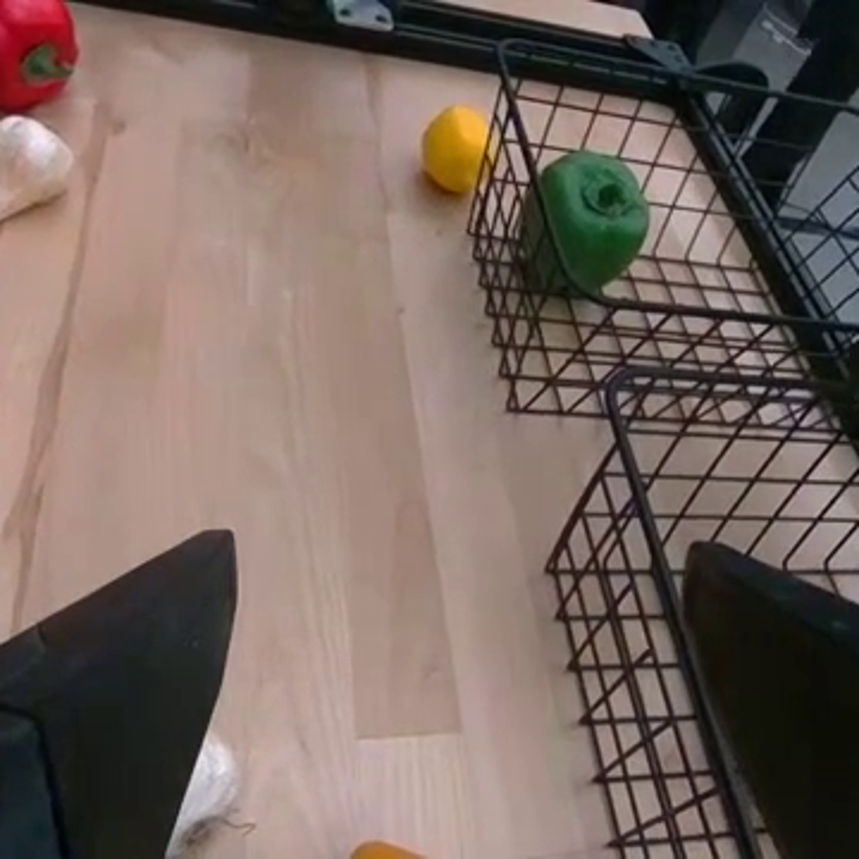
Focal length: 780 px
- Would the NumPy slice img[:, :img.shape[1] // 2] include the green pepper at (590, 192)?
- No
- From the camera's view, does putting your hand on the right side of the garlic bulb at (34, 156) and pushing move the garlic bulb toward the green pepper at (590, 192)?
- No
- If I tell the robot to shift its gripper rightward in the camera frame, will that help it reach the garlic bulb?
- No
